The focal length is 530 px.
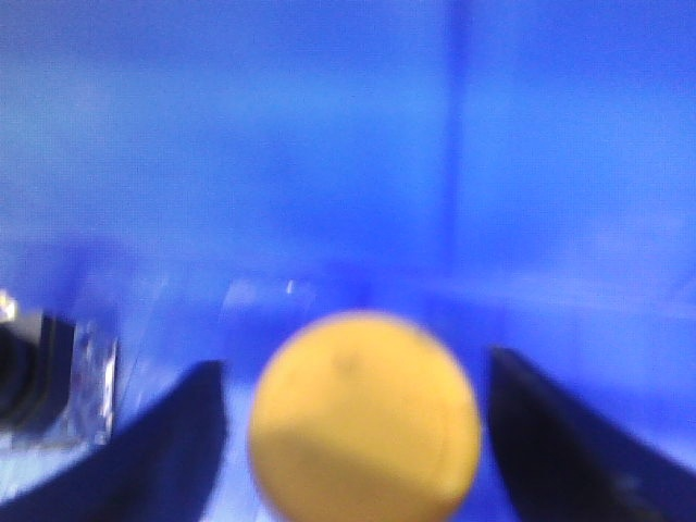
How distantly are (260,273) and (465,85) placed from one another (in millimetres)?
112

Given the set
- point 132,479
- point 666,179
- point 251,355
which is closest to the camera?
point 132,479

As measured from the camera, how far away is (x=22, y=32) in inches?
4.32

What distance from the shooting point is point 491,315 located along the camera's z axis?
17.4 centimetres

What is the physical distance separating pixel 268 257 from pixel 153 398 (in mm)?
60

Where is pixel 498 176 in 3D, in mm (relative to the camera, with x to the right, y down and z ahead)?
(36, -17, 124)

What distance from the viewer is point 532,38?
0.292 ft

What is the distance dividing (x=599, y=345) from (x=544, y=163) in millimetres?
77

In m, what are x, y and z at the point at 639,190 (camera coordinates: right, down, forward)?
(0.066, -0.013, 0.120)

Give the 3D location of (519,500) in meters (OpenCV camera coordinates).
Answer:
(0.031, 0.045, 0.097)

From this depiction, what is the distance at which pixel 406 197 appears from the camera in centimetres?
13.8

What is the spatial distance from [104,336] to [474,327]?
0.415 feet

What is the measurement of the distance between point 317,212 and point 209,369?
0.202ft

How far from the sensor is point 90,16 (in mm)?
103

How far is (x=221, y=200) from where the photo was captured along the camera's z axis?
158mm

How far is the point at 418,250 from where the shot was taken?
0.164 m

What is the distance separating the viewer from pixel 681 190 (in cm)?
11.7

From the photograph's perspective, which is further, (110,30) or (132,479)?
(110,30)

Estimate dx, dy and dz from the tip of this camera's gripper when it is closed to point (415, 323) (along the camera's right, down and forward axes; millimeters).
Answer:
(20, -7, 59)

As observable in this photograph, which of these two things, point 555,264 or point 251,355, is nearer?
point 555,264

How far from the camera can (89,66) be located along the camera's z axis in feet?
0.377

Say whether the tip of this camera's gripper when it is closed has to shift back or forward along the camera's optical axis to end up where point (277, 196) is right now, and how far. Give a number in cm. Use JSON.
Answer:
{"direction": "forward", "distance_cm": 3.3}

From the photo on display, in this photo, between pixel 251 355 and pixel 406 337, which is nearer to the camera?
pixel 406 337

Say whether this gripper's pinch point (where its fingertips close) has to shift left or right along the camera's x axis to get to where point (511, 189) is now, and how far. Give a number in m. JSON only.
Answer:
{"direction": "right", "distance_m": 0.037}

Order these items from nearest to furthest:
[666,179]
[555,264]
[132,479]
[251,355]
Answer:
[132,479], [666,179], [555,264], [251,355]

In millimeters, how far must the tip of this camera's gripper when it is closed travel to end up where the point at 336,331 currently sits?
28

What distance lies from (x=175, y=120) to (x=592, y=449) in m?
0.107
